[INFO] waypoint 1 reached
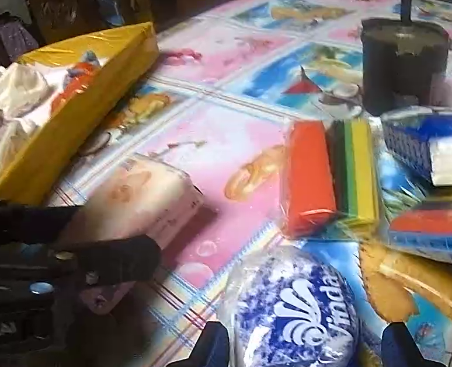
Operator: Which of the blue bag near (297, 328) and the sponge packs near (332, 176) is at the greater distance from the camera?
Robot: The sponge packs.
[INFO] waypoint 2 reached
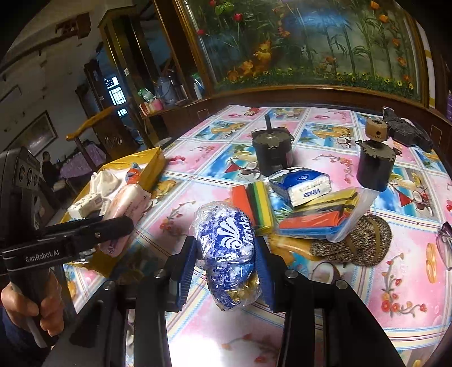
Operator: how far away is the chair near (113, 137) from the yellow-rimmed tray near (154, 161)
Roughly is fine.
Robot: 715 mm.
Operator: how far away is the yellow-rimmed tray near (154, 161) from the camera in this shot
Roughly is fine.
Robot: 361 mm.
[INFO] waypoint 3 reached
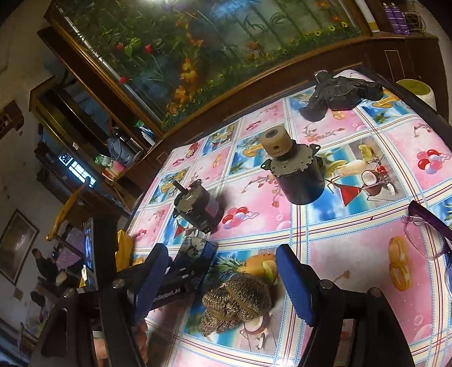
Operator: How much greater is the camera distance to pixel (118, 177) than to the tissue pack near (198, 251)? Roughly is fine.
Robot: 1622 mm.
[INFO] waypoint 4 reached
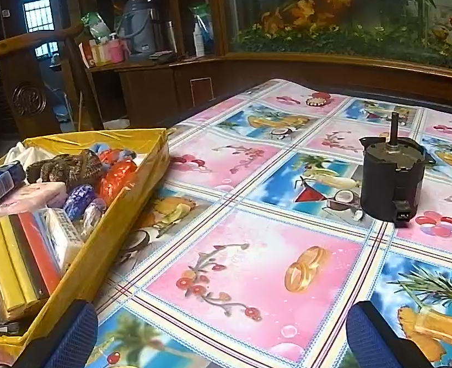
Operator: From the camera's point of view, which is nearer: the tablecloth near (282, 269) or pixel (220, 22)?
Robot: The tablecloth near (282, 269).
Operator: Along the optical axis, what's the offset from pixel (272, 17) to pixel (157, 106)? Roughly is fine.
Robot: 315 mm.
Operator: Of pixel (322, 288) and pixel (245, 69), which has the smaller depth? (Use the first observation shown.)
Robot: Pixel (322, 288).
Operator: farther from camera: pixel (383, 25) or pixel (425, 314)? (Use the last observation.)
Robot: Pixel (383, 25).
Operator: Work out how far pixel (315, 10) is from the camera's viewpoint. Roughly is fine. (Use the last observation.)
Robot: 1261 mm.
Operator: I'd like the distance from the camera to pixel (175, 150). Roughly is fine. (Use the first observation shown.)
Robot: 253 mm.
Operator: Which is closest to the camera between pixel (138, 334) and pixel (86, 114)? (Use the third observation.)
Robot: Pixel (138, 334).
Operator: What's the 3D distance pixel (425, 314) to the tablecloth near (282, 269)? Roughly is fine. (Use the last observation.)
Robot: 114 mm.
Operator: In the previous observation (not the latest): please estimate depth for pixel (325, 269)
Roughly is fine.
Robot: 151 mm.
